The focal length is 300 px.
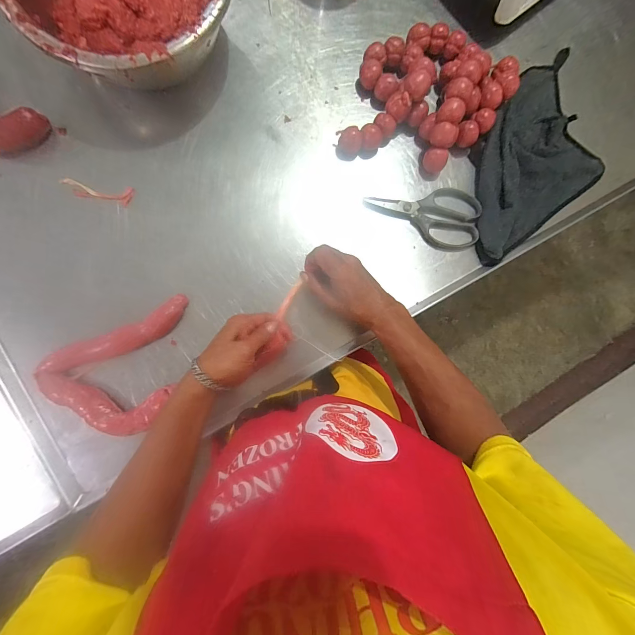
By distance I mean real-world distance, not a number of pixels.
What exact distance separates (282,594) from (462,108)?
590 millimetres

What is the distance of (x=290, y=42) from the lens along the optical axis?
499 millimetres

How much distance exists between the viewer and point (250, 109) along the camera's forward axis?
19.10 inches

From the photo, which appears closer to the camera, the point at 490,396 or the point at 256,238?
the point at 256,238

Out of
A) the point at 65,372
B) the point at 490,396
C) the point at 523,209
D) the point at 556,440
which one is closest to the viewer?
the point at 65,372

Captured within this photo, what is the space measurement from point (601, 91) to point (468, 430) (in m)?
0.644

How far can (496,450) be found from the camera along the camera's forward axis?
31.4 centimetres

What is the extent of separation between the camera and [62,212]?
457 millimetres

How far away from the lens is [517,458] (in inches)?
11.99

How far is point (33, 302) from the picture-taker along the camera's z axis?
0.448 m

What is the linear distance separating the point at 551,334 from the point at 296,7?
148.9cm

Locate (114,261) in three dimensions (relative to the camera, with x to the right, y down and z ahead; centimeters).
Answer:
(-31.1, -8.6, 46.5)

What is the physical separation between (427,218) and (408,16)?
1.114 ft

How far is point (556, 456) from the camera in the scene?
3.502 feet

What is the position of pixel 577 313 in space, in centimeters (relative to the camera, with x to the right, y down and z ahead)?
(117.1, -1.7, 136.7)

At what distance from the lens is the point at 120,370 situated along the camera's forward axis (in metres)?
0.447

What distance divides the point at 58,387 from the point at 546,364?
5.472ft

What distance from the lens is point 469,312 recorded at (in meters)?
1.319

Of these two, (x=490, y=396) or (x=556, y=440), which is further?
(x=490, y=396)

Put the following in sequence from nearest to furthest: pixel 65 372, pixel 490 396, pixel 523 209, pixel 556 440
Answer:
pixel 65 372 → pixel 523 209 → pixel 556 440 → pixel 490 396

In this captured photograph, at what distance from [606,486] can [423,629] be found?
114.8 centimetres

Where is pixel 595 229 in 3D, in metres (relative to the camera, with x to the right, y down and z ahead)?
(1.227, -0.387, 1.341)
